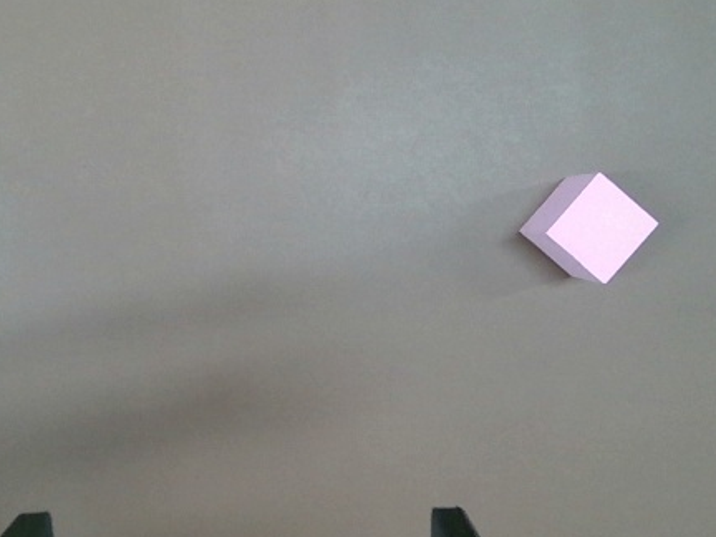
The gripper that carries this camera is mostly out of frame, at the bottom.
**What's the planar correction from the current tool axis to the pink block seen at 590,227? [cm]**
Go 23.8 cm right and 6.5 cm up.

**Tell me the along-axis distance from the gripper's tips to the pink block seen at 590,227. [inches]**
Something like 12.4 in.

